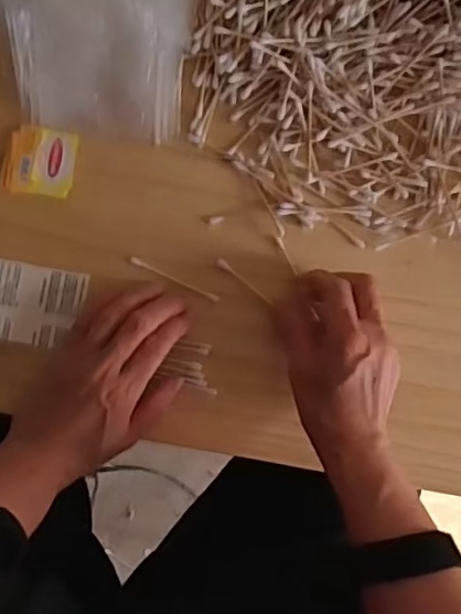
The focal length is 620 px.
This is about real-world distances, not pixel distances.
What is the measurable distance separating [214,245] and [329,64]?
15.6cm

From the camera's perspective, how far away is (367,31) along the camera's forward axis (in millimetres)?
463

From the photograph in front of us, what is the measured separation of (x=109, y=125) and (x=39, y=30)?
0.255 ft

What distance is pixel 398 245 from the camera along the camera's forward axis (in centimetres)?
48.4

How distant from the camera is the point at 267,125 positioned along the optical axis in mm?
472

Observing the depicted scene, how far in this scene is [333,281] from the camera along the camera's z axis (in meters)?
0.43

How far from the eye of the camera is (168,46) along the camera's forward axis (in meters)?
0.44

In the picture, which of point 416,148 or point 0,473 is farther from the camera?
point 416,148

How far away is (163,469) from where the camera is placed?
0.93 metres

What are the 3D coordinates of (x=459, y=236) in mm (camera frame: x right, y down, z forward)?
(171, -53, 483)

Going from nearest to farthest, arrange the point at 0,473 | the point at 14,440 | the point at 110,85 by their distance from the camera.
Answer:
the point at 0,473 → the point at 14,440 → the point at 110,85

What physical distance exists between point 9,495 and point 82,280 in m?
0.16

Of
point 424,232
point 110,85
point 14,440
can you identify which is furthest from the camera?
point 424,232

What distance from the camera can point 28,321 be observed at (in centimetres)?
44.3

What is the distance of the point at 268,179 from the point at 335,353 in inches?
5.78

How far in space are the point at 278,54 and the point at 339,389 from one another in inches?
9.42

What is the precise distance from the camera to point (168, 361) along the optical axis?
440mm

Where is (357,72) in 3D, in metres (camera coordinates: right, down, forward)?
(0.094, -0.175, 0.474)

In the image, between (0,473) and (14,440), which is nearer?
(0,473)

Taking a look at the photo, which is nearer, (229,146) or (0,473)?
(0,473)

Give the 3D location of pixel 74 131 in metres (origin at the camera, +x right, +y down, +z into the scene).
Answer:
(-0.115, -0.128, 0.448)

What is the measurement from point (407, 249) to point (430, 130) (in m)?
0.09

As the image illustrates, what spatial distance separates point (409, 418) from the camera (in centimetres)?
48.2
